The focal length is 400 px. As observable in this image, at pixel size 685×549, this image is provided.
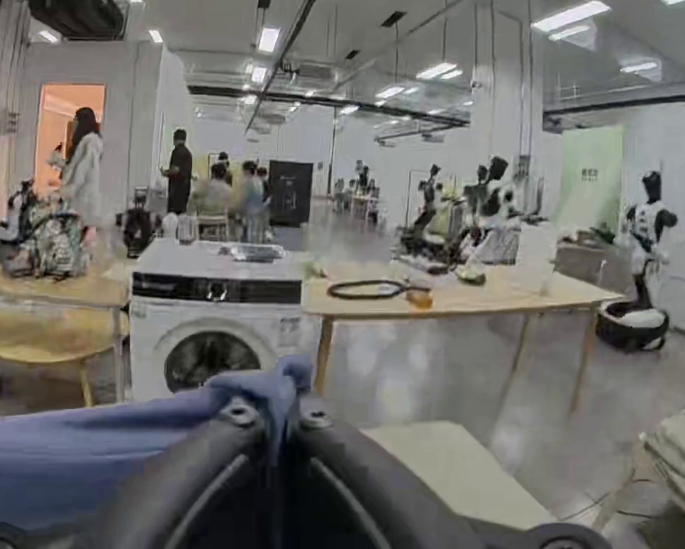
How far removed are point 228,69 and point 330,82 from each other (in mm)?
2186

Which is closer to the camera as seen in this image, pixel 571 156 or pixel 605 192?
pixel 605 192

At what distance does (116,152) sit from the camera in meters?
5.189

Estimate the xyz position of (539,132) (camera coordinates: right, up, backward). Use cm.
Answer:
(344.2, 225.9, -612.8)

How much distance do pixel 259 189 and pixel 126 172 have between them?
6.848ft

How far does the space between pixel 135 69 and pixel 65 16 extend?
57.55 inches

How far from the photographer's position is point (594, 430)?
2.024 metres

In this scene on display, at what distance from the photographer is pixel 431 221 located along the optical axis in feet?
21.785

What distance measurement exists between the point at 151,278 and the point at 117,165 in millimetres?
5125

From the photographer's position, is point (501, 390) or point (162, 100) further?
point (162, 100)

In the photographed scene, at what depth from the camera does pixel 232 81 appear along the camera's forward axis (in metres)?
7.470

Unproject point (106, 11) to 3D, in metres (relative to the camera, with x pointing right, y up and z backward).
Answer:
(-3.124, 3.532, -3.991)

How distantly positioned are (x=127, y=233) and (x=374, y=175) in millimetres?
5942

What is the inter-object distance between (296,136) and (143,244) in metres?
5.861

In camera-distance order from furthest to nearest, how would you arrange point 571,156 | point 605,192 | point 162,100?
point 162,100 → point 571,156 → point 605,192

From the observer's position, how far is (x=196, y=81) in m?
7.307

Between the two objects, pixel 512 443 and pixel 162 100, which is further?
pixel 162 100

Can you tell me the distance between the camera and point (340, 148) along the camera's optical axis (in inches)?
306.60

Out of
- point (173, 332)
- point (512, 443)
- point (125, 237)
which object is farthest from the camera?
point (125, 237)

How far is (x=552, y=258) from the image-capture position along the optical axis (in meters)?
1.858

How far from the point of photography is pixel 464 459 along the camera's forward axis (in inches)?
36.64

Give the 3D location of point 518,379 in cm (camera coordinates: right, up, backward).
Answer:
(126.2, -76.8, -270.9)

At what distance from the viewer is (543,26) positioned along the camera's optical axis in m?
4.125
